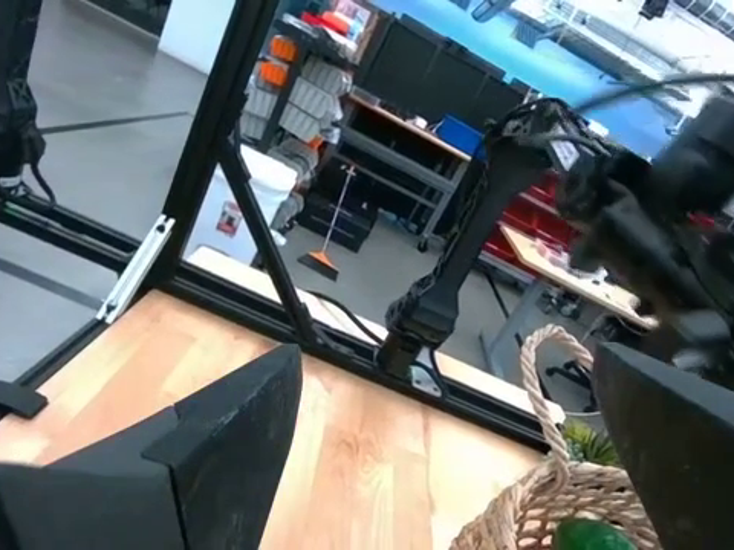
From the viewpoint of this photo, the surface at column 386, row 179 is 4140 millimeters away.
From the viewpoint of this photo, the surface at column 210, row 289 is 721 millimeters away.
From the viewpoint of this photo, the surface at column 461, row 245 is 653 millimeters away.
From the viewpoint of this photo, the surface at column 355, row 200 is 3893 millimeters away.
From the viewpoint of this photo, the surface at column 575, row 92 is 4505 millimeters away.
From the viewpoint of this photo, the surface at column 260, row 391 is 83 millimeters away.
